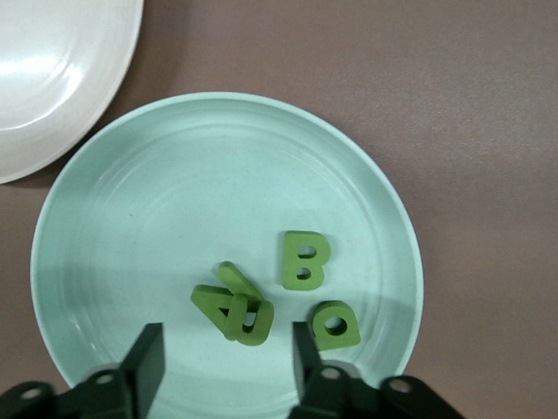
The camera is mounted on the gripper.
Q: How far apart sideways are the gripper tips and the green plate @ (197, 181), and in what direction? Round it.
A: Approximately 0.02 m to the left.
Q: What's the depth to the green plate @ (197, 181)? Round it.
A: Around 0.20 m.
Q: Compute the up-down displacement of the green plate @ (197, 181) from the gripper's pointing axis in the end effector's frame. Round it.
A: Move 0.07 m up.
